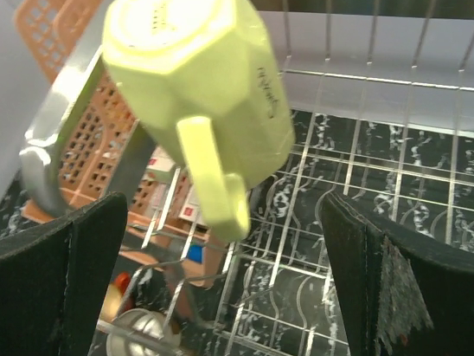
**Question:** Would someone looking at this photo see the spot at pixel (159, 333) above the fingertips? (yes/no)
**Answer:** No.

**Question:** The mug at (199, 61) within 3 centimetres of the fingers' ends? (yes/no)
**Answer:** No.

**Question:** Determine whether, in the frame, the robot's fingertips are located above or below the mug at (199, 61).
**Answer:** Below.

